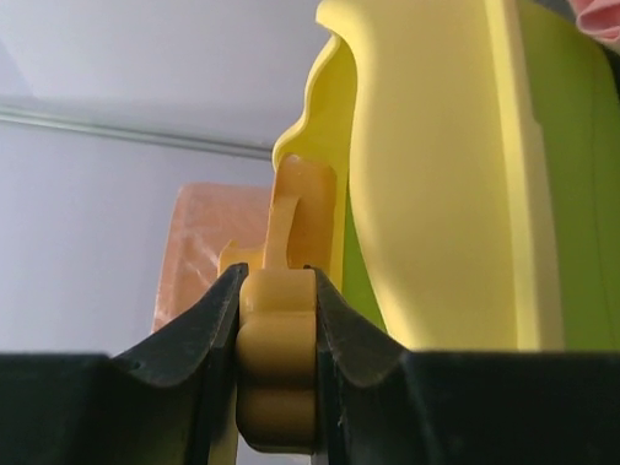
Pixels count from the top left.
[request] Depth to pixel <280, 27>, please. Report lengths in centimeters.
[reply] Pixel <280, 27> appears at a camera distance of 65.5 cm.
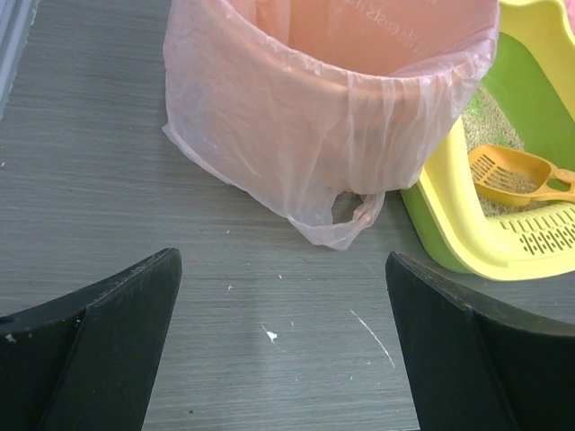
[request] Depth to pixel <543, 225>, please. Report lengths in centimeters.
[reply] Pixel <543, 225> appears at a camera distance of 39.6 cm.
